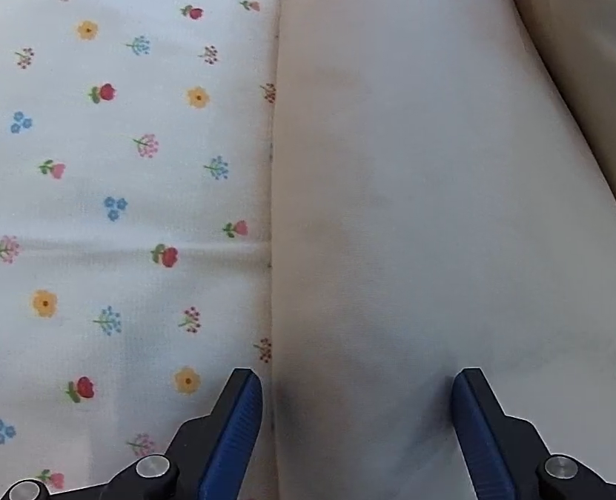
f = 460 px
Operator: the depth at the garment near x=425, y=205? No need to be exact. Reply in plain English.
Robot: Around 13 centimetres.
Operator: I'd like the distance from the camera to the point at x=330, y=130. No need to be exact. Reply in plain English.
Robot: 13 centimetres or so.
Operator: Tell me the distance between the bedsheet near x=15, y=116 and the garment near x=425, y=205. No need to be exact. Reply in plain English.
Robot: Best guess: 13 centimetres.
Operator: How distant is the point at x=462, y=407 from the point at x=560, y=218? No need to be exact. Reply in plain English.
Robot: Close to 9 centimetres.
